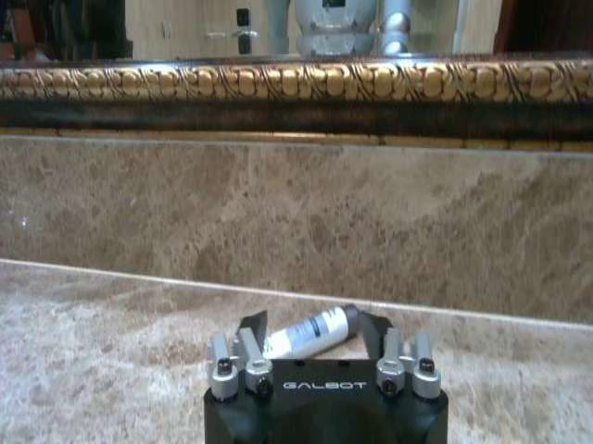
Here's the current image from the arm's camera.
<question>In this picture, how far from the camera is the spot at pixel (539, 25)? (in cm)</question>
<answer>Around 112.4cm.</answer>
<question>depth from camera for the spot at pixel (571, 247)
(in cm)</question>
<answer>Around 26.9cm.</answer>
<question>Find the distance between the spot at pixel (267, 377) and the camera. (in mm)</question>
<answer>Around 119mm.</answer>
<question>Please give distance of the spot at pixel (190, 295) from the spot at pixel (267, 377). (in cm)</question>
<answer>Around 23.9cm.</answer>
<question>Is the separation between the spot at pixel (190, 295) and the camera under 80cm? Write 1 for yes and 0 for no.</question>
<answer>1</answer>
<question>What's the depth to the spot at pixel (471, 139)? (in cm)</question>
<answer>Around 26.4cm.</answer>
